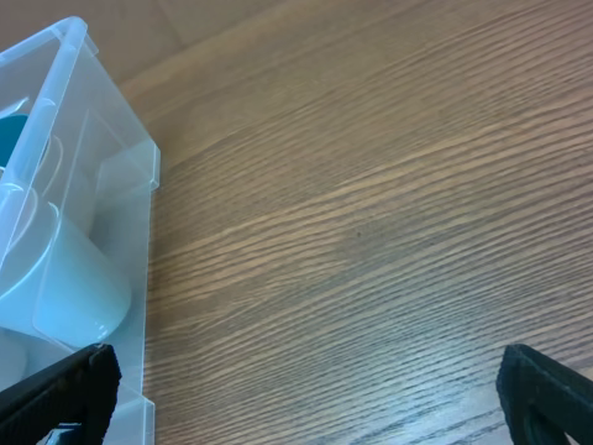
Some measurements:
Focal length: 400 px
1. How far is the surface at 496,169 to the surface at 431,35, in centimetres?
Looks like 18.1 cm.
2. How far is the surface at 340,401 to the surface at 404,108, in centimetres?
Looks like 22.7 cm.
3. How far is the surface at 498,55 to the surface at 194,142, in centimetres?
Looks like 28.7 cm.
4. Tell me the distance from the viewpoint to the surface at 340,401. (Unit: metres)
Somewhere near 0.206 m.
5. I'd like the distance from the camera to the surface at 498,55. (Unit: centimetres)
Approximately 31.7 cm.
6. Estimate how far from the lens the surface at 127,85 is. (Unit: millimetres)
Looks like 567 mm.
